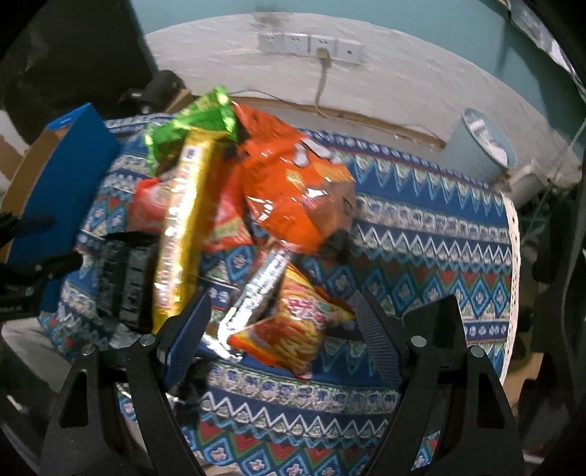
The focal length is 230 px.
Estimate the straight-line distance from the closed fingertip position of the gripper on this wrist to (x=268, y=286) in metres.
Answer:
0.074

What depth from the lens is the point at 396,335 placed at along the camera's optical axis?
0.241 ft

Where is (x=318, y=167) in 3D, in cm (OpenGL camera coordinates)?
(2.8, 5.6, -17.6)

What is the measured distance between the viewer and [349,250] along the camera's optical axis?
23.2 centimetres

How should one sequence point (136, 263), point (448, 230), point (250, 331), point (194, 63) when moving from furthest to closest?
point (194, 63)
point (448, 230)
point (136, 263)
point (250, 331)

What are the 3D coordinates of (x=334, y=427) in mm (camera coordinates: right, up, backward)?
(50, -185, -157)

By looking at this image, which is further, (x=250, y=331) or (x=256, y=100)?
(x=256, y=100)

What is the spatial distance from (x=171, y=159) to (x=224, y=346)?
230 mm

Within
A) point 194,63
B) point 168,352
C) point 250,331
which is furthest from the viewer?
point 194,63

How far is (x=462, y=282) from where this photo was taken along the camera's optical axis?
202mm

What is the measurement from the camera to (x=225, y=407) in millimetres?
168

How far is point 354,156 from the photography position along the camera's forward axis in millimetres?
248

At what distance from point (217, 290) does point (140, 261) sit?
0.284 ft

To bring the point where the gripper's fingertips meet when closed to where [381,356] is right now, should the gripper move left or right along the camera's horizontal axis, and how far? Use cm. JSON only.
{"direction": "right", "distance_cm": 3.8}

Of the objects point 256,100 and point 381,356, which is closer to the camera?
point 381,356

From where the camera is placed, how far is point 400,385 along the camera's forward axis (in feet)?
0.183

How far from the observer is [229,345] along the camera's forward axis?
0.182m

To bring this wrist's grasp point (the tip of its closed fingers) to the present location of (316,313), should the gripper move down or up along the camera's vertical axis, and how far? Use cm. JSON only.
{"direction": "down", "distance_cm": 2.2}

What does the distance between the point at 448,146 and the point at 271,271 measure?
29.44 inches

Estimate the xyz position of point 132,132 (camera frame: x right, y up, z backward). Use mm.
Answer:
(-264, 182, -300)

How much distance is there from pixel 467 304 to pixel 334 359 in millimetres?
171

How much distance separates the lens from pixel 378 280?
220mm

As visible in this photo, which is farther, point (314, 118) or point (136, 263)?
point (314, 118)

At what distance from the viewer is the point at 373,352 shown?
8.2 cm

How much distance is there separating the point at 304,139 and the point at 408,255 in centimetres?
16.6

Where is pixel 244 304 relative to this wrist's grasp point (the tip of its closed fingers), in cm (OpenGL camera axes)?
(-3.6, -2.4, -6.5)

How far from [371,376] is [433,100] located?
0.837 metres
